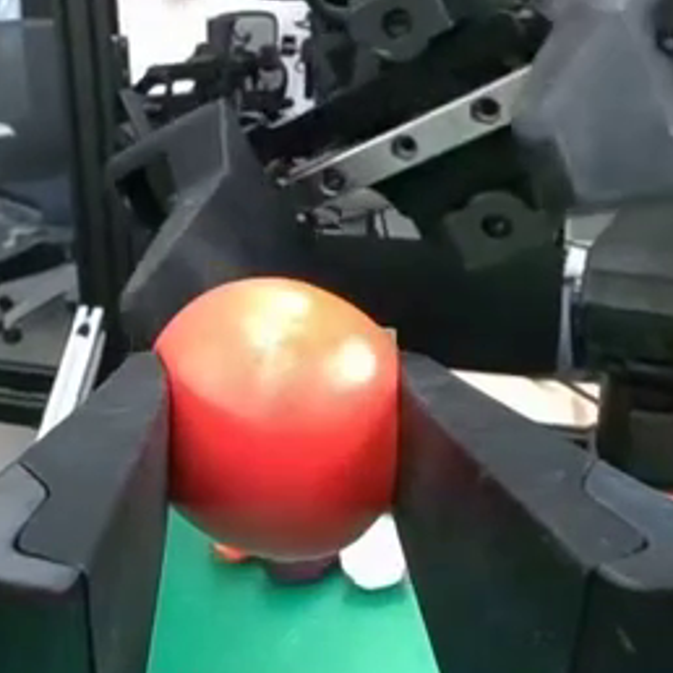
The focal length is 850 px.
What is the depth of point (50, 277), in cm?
356.9
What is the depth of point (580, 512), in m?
0.067
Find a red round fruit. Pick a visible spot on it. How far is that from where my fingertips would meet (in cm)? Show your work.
Where the fingertips would meet: pixel (296, 399), depth: about 10.9 cm
Red round fruit: pixel (277, 413), depth: about 8.9 cm
Ahead = object depth - fingertip depth = 8.9 - 10.9 = -2.0 cm
Right of the fingertips: about -0.4 cm
Down from the fingertips: about -0.2 cm
Straight-line distance = sqrt(ahead^2 + right^2 + down^2) = sqrt((-2.0)^2 + (-0.4)^2 + (-0.2)^2) = 2.0 cm
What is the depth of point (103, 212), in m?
0.597
